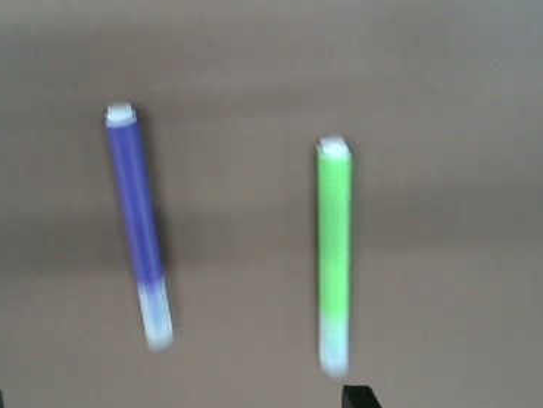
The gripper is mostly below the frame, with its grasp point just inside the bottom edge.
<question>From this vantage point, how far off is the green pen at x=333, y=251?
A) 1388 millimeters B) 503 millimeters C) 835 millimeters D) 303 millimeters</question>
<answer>D</answer>
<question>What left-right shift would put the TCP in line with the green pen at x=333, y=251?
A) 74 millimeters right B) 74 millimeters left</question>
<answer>A</answer>
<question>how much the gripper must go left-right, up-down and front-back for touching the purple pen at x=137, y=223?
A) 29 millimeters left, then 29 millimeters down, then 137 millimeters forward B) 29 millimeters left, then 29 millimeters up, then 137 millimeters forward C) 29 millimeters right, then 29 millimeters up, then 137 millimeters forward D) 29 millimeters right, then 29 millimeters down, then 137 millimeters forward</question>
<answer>B</answer>
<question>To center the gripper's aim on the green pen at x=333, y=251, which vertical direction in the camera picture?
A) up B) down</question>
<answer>A</answer>
